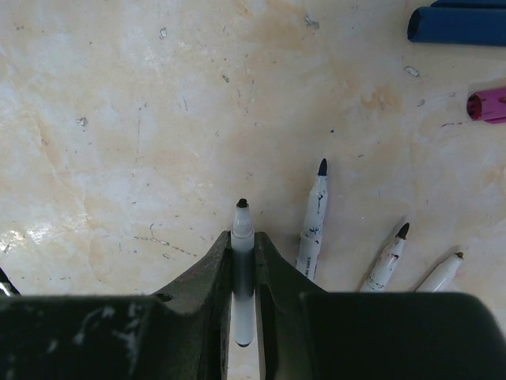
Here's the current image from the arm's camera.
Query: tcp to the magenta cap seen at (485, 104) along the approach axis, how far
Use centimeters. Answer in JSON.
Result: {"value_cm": 1.6}
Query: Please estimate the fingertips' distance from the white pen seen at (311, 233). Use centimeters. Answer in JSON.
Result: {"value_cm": 3.2}
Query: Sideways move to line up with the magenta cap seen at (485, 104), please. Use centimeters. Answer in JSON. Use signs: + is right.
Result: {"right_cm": 8.9}
